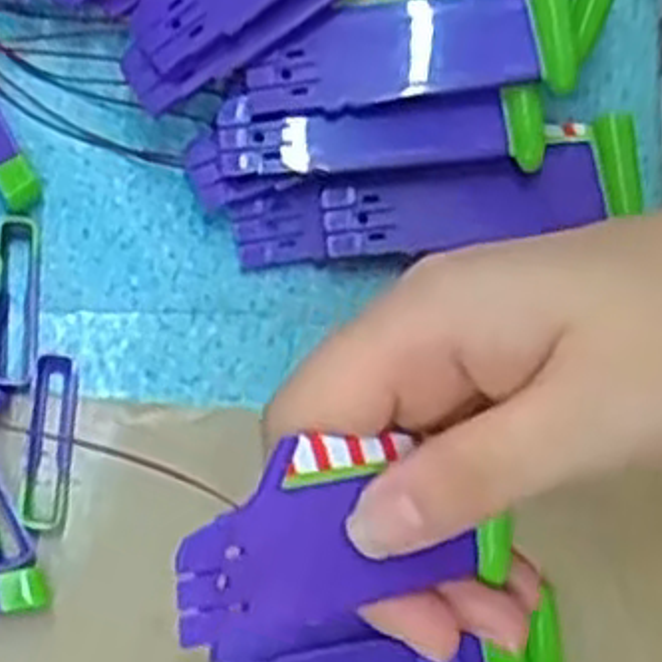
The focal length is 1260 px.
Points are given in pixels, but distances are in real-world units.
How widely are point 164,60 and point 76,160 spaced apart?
3.8cm

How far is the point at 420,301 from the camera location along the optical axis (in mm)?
256

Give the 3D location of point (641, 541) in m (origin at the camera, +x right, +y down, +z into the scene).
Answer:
(0.083, 0.057, 0.343)

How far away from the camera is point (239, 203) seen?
0.353m

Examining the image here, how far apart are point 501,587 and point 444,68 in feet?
0.469

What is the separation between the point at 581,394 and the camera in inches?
9.90

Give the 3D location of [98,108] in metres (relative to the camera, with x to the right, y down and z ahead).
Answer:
(-0.067, -0.064, 0.359)

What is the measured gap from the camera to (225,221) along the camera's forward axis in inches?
13.97

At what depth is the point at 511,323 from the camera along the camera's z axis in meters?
0.253

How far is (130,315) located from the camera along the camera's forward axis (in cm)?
34.6

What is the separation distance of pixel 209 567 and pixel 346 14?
17.2 centimetres

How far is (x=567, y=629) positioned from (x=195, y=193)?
15.6 centimetres

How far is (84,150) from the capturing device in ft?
1.166

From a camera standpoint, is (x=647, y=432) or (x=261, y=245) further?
(x=261, y=245)

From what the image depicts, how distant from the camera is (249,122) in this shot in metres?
0.348

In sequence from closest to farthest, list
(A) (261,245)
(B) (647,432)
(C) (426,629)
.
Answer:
(B) (647,432) → (C) (426,629) → (A) (261,245)

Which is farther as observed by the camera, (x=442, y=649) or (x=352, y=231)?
(x=352, y=231)

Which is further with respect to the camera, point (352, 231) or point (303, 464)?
point (352, 231)

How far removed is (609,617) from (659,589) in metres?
0.016

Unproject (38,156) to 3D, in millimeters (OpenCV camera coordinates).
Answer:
(-82, -49, 352)

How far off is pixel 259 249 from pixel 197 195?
0.023 metres

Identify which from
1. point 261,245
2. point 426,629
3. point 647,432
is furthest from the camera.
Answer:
point 261,245

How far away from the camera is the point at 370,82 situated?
1.146 ft
